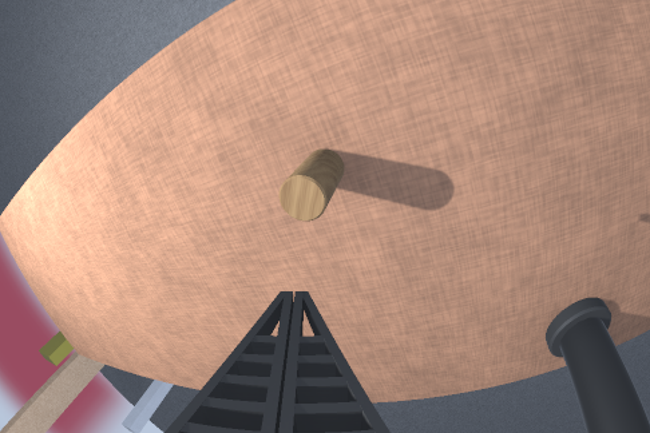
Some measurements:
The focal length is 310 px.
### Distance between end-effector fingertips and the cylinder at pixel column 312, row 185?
approx. 109 mm

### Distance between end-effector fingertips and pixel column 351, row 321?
approx. 265 mm

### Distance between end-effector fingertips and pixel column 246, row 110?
approx. 207 mm

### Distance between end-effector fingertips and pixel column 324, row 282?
approx. 229 mm

